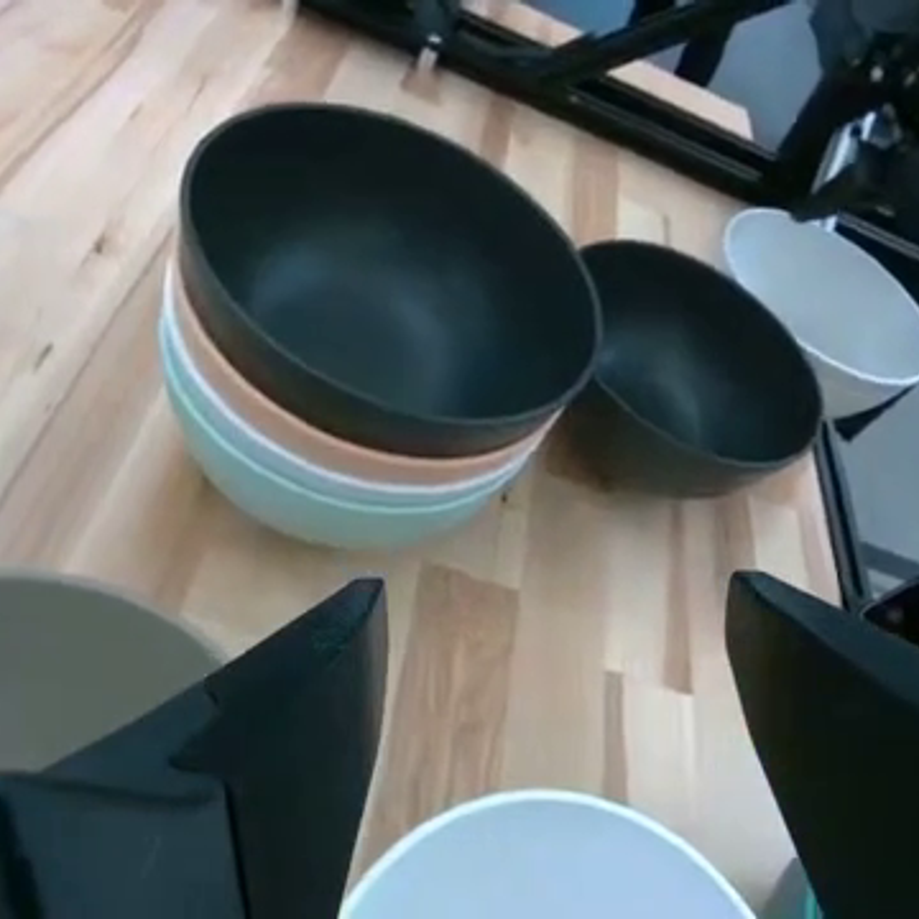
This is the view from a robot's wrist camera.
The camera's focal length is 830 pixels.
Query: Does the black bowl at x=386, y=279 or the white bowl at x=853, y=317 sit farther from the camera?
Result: Of the black bowl at x=386, y=279 and the white bowl at x=853, y=317, the more distant from the viewpoint is the white bowl.
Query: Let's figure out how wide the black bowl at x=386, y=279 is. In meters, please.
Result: The real-world width of the black bowl at x=386, y=279 is close to 0.150 meters.
